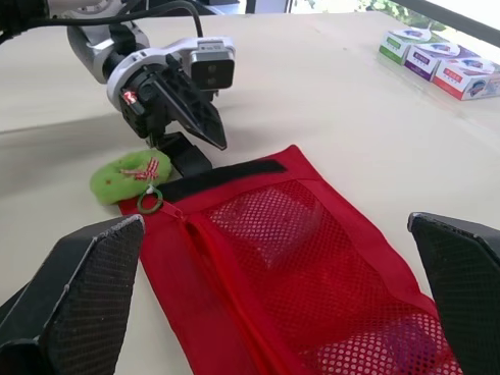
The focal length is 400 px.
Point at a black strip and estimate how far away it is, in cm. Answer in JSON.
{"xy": [175, 191], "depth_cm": 32.8}
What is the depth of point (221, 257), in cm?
27.8
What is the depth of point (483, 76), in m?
0.50
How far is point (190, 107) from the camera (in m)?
0.31
